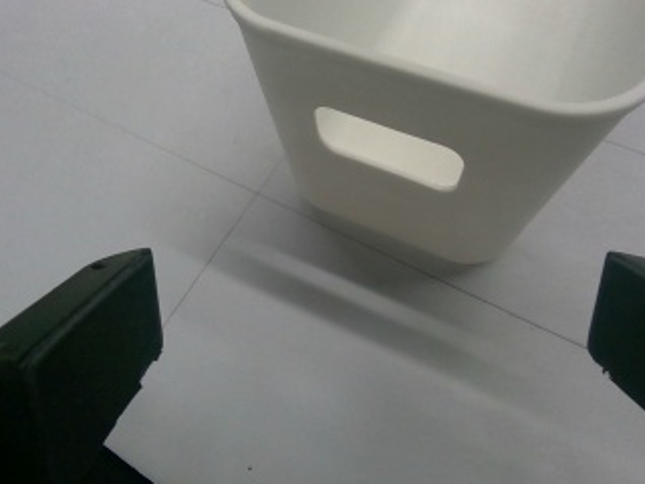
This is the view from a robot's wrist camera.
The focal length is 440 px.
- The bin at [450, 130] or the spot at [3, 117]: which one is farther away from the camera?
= spot at [3, 117]
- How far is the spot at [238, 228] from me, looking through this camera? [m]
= 0.184
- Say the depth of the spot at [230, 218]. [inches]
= 7.3
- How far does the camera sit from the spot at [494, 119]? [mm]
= 87
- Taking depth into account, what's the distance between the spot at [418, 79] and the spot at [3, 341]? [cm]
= 8.1
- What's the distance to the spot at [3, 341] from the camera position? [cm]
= 5.9
